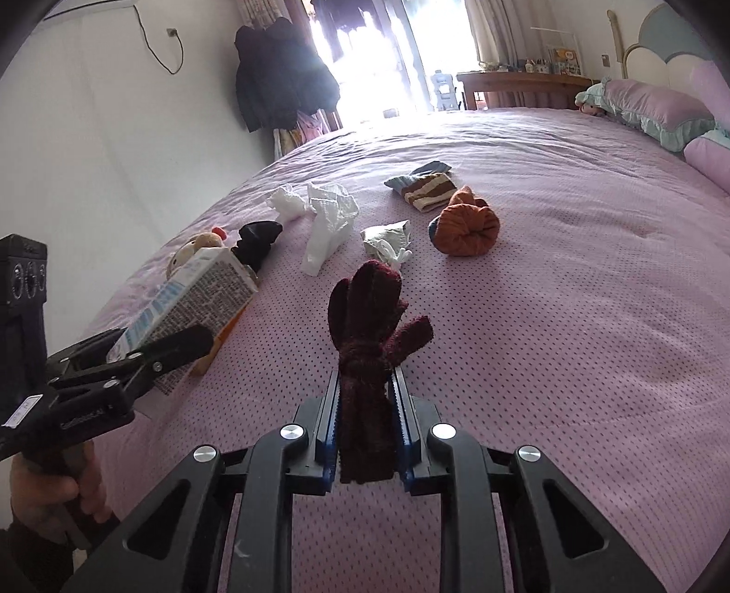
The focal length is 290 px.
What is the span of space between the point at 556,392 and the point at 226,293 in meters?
0.193

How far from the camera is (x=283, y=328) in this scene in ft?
0.711

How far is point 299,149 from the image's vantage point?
43.28 inches

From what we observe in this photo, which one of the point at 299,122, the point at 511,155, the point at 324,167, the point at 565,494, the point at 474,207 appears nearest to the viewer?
the point at 565,494

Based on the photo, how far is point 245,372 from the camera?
0.191 m

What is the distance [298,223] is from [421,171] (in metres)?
0.198

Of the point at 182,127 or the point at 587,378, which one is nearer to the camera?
the point at 587,378

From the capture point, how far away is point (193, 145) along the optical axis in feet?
4.579

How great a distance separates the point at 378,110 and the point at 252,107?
121.6 centimetres

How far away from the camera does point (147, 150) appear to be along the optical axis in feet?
3.565

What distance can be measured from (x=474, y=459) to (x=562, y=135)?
0.846 m

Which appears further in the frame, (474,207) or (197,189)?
(197,189)

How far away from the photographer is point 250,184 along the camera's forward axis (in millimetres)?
782

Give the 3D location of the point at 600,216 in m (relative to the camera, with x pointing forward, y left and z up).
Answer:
(0.230, -0.263, 0.092)

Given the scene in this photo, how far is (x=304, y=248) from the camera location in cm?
30.4

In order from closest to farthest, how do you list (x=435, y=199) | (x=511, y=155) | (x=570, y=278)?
1. (x=570, y=278)
2. (x=435, y=199)
3. (x=511, y=155)

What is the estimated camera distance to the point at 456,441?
6.9 cm

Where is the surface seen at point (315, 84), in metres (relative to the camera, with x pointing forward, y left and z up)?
(1.800, 0.393, 1.705)

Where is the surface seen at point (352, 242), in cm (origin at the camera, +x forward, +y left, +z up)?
(29.1, 1.3, 5.6)

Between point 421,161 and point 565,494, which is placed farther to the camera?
point 421,161

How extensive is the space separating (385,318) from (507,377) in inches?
3.05

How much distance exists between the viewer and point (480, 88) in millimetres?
1399

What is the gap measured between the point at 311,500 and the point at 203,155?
6.588 feet
